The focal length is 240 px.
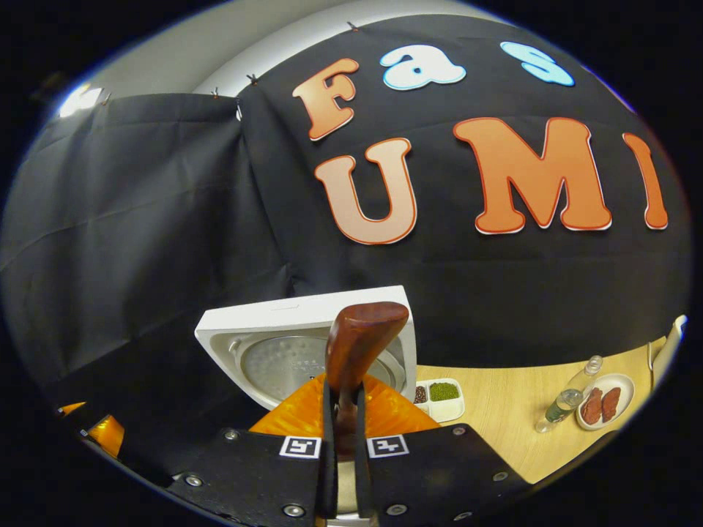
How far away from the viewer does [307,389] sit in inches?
4.30

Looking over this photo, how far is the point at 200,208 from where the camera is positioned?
2.394 ft

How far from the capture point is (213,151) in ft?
2.640

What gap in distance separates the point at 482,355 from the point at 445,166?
60.1 centimetres

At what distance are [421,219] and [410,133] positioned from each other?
0.258 m

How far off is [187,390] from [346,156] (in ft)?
3.374

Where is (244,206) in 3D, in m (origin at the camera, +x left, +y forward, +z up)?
(0.457, 0.917, 0.282)

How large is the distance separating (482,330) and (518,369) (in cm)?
17.5

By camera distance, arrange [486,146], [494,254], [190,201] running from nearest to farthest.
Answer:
[486,146]
[494,254]
[190,201]

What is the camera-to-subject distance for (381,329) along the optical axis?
0.087 m

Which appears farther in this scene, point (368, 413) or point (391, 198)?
point (391, 198)

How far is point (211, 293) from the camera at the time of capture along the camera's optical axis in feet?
2.384

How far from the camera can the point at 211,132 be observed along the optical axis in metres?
0.790

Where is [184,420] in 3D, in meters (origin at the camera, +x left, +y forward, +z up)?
(0.593, 0.491, -0.644)

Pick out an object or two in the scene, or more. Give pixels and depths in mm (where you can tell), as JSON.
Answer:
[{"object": "handle", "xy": [361, 340], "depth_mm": 89}, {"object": "wooden table", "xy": [507, 416]}, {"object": "lid", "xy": [280, 351]}, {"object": "plate", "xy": [603, 405]}, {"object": "clear bottle", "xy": [562, 403]}]

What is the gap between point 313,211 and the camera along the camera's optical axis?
0.807 metres

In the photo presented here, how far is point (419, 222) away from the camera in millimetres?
582

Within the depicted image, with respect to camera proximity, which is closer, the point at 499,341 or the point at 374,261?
the point at 499,341
